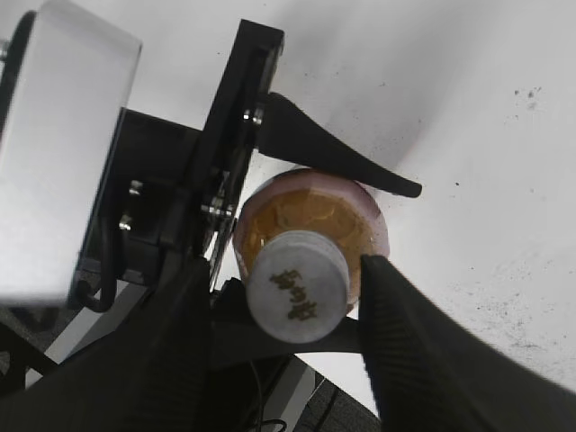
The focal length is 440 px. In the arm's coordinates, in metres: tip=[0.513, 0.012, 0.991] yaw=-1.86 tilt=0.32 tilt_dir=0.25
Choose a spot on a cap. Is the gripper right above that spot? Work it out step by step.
Cap: pixel (297, 297)
Spot straight below the gripper: (285, 292)
Gap right in the image ≈ 0.003 m
Gap up in the image ≈ 0.000 m
Image right, in the arm's axes = (cos(yaw), sin(yaw)) = (cos(-1.86), sin(-1.86)) = (-0.285, -0.958)
Image up, in the arm's axes = (-sin(yaw), cos(yaw)) = (0.958, -0.285)
Move = gap right × image right + gap up × image up = 0.003 × (-0.285, -0.958) + 0.000 × (0.958, -0.285) = (-0.001, -0.003) m
Target = tip + move = (0.513, 0.012) + (-0.001, -0.003) = (0.512, 0.009) m
Distance to move = √((-0.001)² + (-0.003)²) = 0.003 m
Lined up (within 0.02 m)? 0.003 < 0.02, so yes
